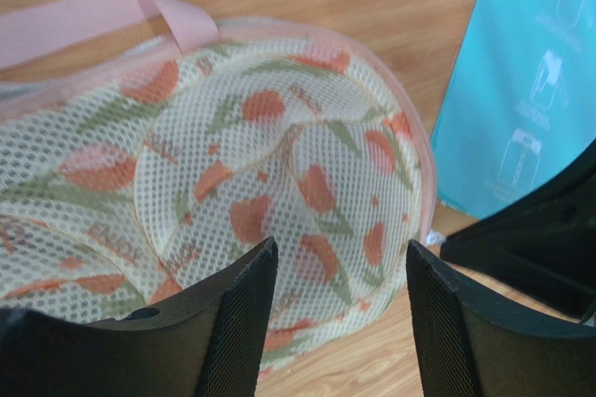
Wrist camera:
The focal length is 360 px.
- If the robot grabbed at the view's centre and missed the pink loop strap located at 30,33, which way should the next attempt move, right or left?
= left
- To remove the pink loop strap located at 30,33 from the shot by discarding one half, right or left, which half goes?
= left
